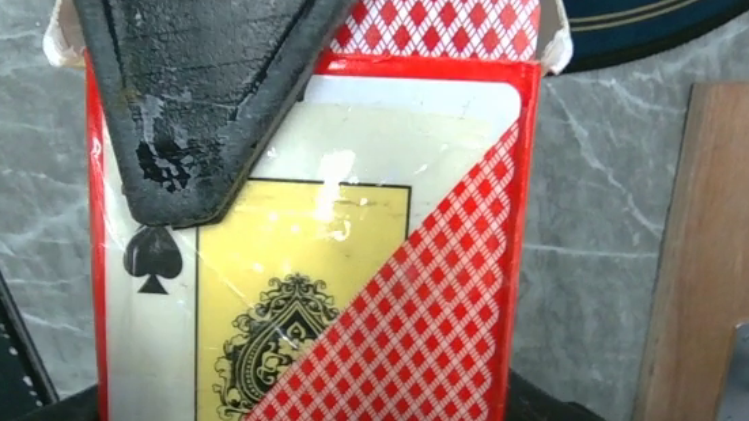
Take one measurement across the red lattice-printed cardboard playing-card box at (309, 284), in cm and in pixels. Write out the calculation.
True span ~ 6.3 cm
Edges: (94, 284), (517, 284)
Span in the image = 517 - 94 = 423 px
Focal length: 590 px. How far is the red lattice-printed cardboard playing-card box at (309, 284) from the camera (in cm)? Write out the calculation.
Depth = focal length * true span / span in the image = 590 * 6.3 / 423 = 8.8 cm
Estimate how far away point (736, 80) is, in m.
0.374
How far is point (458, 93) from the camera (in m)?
0.081
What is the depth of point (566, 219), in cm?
38.4
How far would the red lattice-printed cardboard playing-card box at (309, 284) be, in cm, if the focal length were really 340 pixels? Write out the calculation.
Depth = focal length * true span / span in the image = 340 * 6.3 / 423 = 5.1 cm
